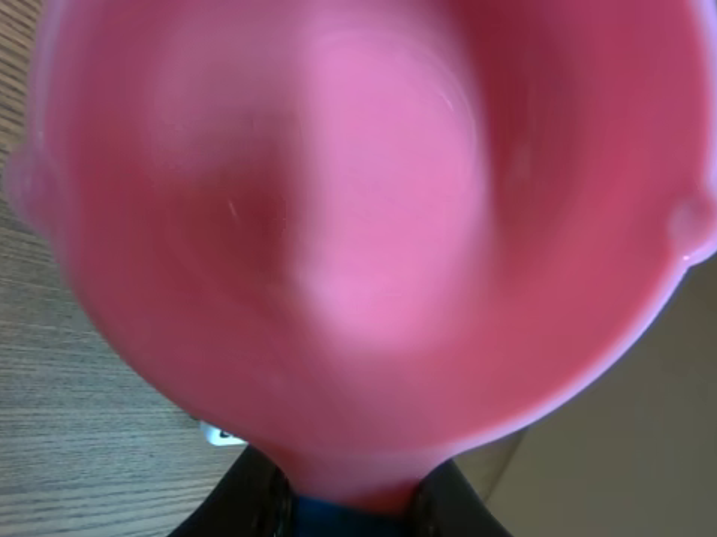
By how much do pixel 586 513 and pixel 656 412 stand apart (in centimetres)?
22.0

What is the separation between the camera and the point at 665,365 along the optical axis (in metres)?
0.880

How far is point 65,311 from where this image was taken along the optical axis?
174mm

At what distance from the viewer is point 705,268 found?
2.998 ft

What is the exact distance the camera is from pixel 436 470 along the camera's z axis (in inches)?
2.80

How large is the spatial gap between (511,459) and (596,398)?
0.202 metres

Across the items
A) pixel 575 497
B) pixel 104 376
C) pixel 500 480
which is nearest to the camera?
pixel 104 376

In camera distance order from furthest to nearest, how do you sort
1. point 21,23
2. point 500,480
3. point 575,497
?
point 500,480 → point 575,497 → point 21,23

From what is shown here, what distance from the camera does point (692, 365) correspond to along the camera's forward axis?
0.859 metres

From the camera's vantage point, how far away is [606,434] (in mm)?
890

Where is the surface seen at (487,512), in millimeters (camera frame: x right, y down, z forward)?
(16, 31, 61)

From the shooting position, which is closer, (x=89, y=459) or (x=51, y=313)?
(x=51, y=313)

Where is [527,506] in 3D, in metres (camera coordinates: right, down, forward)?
(0.320, 0.451, 0.918)

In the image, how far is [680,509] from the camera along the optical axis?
2.642 feet

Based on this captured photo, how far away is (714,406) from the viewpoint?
824 mm

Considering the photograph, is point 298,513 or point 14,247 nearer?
point 298,513

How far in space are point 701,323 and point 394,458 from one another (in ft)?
3.317

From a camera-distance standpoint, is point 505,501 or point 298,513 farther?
point 505,501

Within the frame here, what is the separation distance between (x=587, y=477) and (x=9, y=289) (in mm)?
975

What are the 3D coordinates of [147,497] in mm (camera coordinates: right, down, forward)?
(-108, 118, 244)

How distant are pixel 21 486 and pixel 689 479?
3.161 ft

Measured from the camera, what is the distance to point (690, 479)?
810mm

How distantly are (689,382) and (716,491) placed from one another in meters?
0.174
